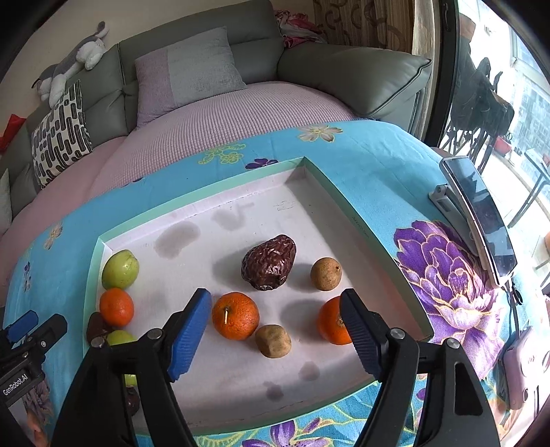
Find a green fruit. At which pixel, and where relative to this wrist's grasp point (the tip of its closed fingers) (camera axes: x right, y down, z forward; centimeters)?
[120, 269], offset (-15.4, -0.4, 3.8)

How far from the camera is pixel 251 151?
1.037ft

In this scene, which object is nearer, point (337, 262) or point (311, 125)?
point (337, 262)

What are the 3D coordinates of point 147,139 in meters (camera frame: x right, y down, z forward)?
(-0.335, -0.256, 0.441)

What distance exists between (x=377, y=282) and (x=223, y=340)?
13.9cm

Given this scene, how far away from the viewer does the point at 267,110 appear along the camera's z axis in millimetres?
418

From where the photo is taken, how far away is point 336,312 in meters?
0.13

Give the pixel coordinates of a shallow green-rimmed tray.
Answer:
(207,195)

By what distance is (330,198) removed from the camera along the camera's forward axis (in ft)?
0.71

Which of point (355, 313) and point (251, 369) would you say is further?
point (251, 369)

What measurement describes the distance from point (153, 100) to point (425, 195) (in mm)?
792

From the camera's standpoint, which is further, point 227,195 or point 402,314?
point 227,195

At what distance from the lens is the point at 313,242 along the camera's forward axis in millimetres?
198

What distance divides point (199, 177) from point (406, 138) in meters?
0.38

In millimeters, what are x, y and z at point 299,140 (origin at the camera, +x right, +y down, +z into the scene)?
(41, -158, 320)

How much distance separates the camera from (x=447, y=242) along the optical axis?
0.17 m

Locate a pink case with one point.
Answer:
(519,368)

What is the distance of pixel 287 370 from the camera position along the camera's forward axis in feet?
0.44

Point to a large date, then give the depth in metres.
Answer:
(269, 261), 0.156 metres

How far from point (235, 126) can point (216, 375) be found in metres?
0.43

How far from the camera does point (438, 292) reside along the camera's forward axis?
0.481ft

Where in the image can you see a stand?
[457, 213]
